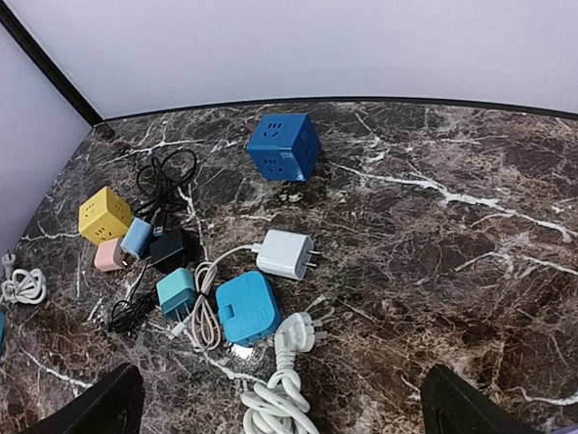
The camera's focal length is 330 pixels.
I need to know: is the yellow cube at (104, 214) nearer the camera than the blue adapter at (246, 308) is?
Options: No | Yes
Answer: No
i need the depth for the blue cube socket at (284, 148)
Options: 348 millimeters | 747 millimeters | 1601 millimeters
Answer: 348 millimeters
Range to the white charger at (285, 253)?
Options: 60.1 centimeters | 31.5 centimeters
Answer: 31.5 centimeters
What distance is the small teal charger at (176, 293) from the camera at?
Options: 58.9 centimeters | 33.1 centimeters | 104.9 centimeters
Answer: 33.1 centimeters
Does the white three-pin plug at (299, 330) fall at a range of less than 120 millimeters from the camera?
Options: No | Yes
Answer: No
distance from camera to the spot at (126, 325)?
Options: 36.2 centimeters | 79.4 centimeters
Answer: 36.2 centimeters
